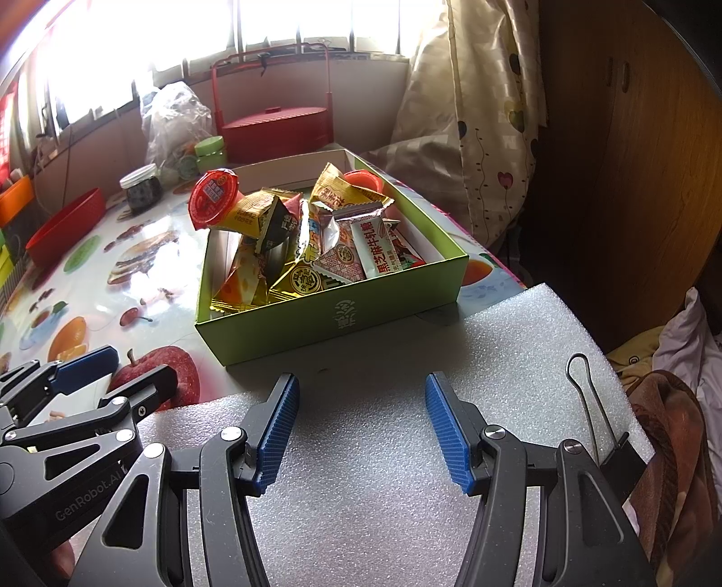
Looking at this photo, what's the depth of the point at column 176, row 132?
From where the picture was taken, the point at column 176, row 132 is about 13.8 in away.
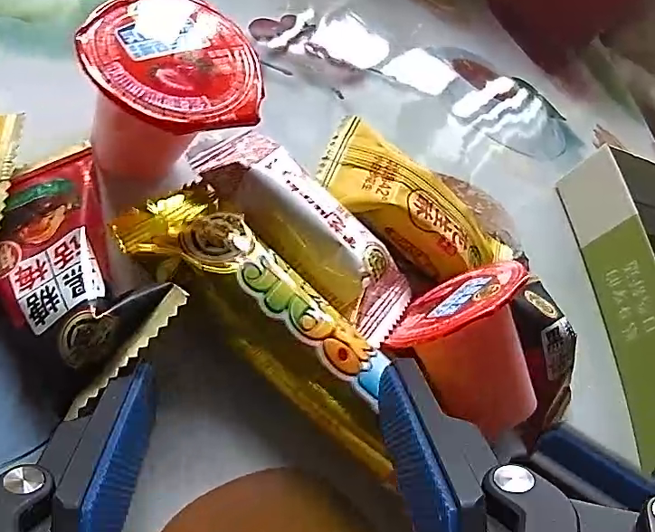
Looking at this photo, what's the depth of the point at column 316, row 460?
From where the picture was taken, the point at column 316, row 460 is about 5.6 in away.
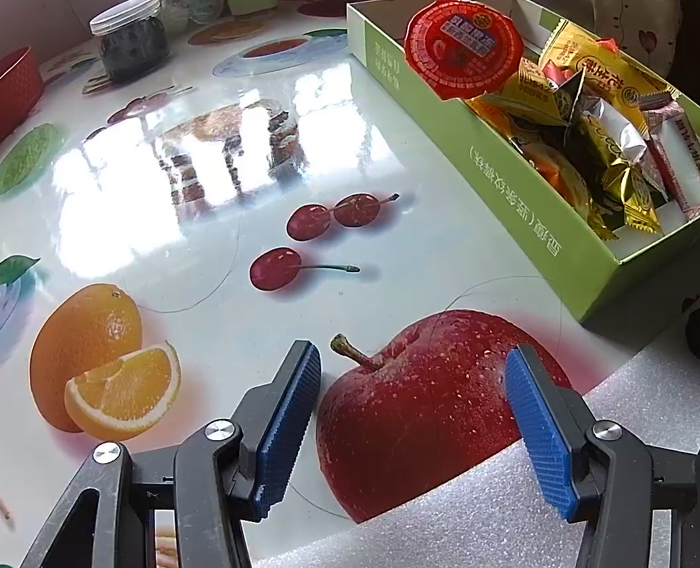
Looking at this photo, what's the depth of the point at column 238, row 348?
From where the picture was taken, the point at column 238, row 348 is about 5.4 in away.
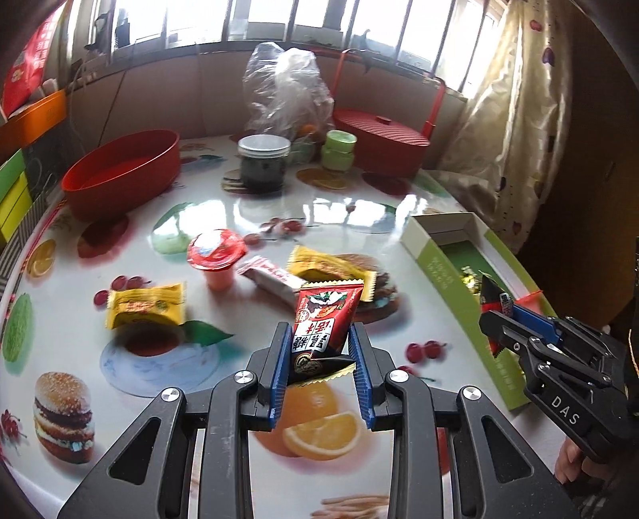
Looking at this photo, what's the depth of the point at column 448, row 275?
From where the picture was taken, the point at column 448, row 275 is about 9.0 in away.
